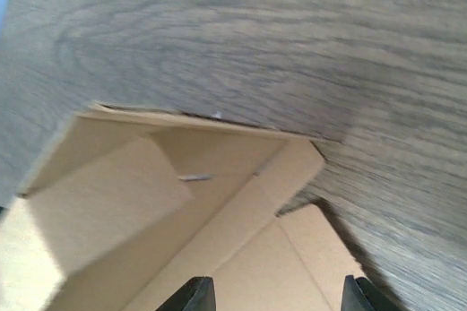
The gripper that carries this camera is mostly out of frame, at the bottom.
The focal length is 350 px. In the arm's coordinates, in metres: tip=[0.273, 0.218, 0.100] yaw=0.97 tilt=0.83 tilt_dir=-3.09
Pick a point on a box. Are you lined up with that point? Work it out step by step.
Box: at (143, 201)
Going straight down, the gripper lands at: (380, 273)
Error right in the image ≈ -0.033 m
Error up in the image ≈ 0.027 m
Image right, in the arm's axes = (cos(yaw), sin(yaw)) = (cos(0.97), sin(0.97)) = (0.565, 0.825)
Image up, in the arm's axes = (-sin(yaw), cos(yaw)) = (-0.825, 0.565)
Move = error right * image right + error up * image up = -0.033 * (0.565, 0.825) + 0.027 * (-0.825, 0.565) = (-0.041, -0.012) m
Target = tip + move = (0.273, 0.218) + (-0.041, -0.012) = (0.232, 0.206) m
Length of the move = sqrt((-0.041)^2 + (-0.012)^2) = 0.043 m
Lined up (within 0.02 m)? 0.043 >= 0.02, so no
